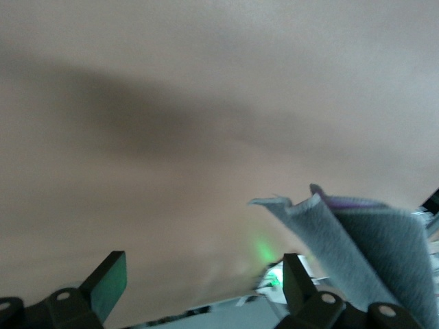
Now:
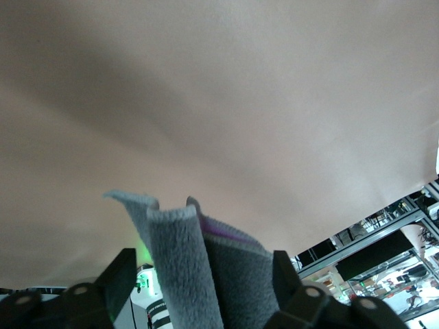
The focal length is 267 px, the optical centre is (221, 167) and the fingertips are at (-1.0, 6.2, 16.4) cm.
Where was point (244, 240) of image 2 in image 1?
[370, 205]
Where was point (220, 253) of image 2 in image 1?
[353, 221]
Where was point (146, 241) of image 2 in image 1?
[295, 228]
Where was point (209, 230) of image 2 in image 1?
[336, 207]
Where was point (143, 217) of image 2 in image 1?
[283, 212]
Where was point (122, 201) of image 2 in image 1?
[263, 205]
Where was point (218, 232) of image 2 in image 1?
[344, 205]
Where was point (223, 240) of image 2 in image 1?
[352, 211]
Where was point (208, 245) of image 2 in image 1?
[340, 218]
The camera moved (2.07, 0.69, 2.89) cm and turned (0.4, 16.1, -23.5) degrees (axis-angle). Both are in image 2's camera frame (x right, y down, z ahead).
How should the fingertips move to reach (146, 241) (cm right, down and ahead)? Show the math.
In image 1: (295, 228)
Lens distortion: small
Corrected for the turn = (295, 228) rotated by (-0.4, -16.1, 23.5) degrees = (190, 237)
Parallax in x = 190 - 146 = 44 px
Pixels from centre = 190 - 221 = -31 px
Depth = (focal length * move right - pixels from centre * move ahead) / parallax = (267 * 2.07 - (-31) * 2.89) / 44 = (552.69 - (-89.59)) / 44 = 642.28 / 44 = 14.6 cm
Right of the camera = (x - centre x) * depth / focal length = (146 - 221) * 14.6 / 267 = -4.1 cm
Down from the camera = (y - centre y) * depth / focal length = (241 - 167) * 14.6 / 267 = 4.0 cm
Offset = (right, down, depth) - fingertips = (-4.1, 4.0, 14.6) - (-1.0, 6.2, 16.4) = (-3.1, -2.2, -1.8) cm
Between the fingers? no
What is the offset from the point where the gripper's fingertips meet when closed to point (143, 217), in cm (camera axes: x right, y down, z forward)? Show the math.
In image 1: (283, 212)
Lens distortion: small
Corrected for the turn = (283, 212) rotated by (-0.4, -16.1, 23.5) degrees = (186, 219)
Parallax in x = 186 - 143 = 43 px
Pixels from centre = 186 - 221 = -35 px
Depth = (focal length * move right - pixels from centre * move ahead) / parallax = (267 * 2.07 - (-35) * 2.89) / 43 = (552.69 - (-101.15)) / 43 = 653.84 / 43 = 15.2 cm
Right of the camera = (x - centre x) * depth / focal length = (143 - 221) * 15.2 / 267 = -4.4 cm
Down from the camera = (y - centre y) * depth / focal length = (217 - 167) * 15.2 / 267 = 2.8 cm
Offset = (right, down, depth) - fingertips = (-4.4, 2.8, 15.2) - (-1.0, 6.2, 16.4) = (-3.4, -3.4, -1.2) cm
Between the fingers? no
